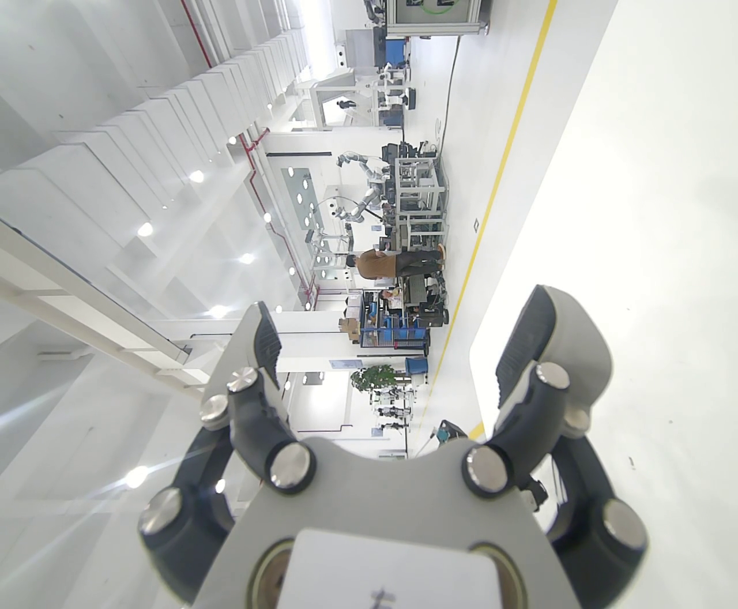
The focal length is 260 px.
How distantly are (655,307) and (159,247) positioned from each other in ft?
17.151

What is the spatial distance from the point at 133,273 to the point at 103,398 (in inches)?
72.57

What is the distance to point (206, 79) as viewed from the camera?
12.388 ft

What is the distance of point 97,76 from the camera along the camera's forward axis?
3.099 metres

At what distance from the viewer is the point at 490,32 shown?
7.416 ft

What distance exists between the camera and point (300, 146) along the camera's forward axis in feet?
20.830

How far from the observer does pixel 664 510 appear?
0.792ft

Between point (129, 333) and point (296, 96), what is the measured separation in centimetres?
622.4

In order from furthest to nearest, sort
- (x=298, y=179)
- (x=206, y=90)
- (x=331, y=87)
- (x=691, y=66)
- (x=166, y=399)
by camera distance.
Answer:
(x=298, y=179), (x=331, y=87), (x=166, y=399), (x=206, y=90), (x=691, y=66)

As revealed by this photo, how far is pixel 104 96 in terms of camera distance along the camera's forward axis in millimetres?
3203

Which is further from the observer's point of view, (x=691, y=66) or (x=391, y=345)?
(x=391, y=345)

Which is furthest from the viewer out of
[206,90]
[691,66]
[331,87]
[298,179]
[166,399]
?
[298,179]

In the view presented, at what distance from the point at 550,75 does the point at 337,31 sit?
6330 millimetres

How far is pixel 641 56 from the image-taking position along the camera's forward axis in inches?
10.32

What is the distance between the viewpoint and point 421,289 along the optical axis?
4384 mm

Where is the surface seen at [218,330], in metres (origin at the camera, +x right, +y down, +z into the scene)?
(-3.216, 0.855, 4.772)

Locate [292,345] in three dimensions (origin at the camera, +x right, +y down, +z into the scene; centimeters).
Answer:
(-222.3, 137.1, 577.0)

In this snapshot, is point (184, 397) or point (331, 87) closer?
point (184, 397)

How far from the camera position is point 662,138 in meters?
0.243

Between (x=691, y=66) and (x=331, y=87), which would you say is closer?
(x=691, y=66)

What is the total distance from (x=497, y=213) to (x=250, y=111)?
16.271 feet

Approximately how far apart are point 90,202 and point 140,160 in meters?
0.782

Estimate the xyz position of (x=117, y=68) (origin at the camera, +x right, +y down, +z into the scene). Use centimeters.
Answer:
(-356.4, -280.9, 331.0)
